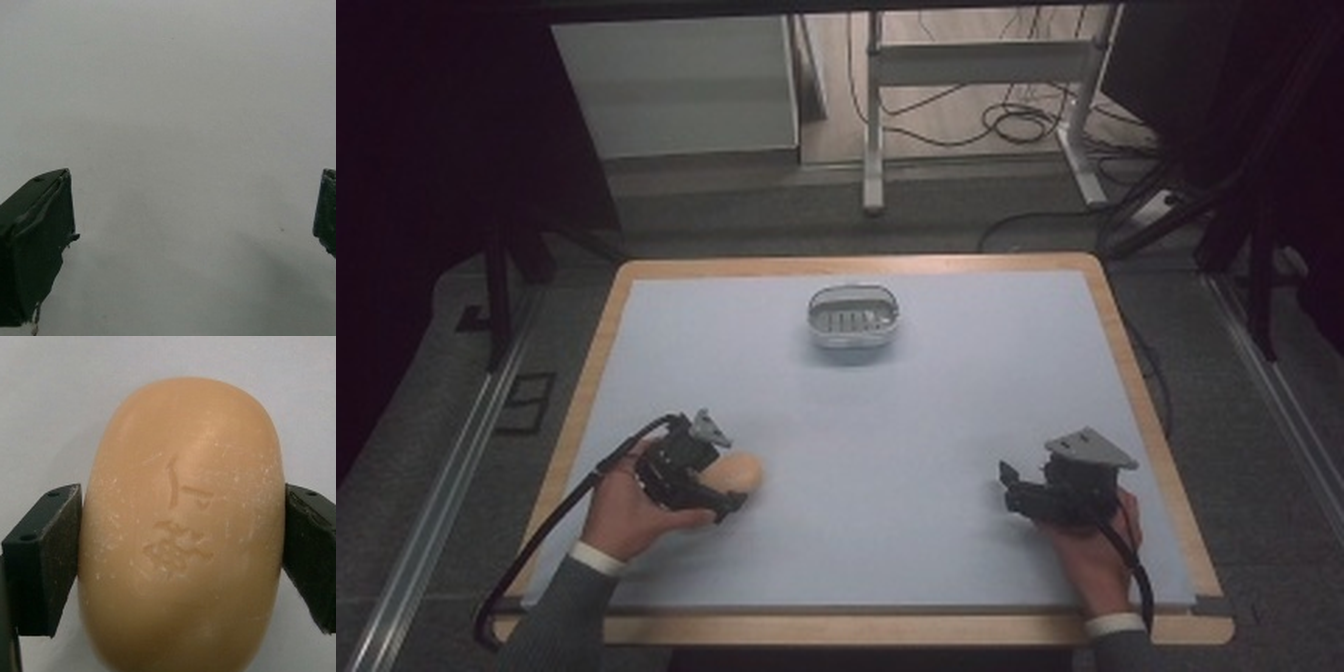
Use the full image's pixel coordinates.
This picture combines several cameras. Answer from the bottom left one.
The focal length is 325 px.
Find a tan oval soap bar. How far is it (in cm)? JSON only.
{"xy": [181, 538], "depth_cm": 8.2}
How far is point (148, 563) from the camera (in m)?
0.083
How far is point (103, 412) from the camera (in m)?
0.137
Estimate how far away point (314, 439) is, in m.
0.134
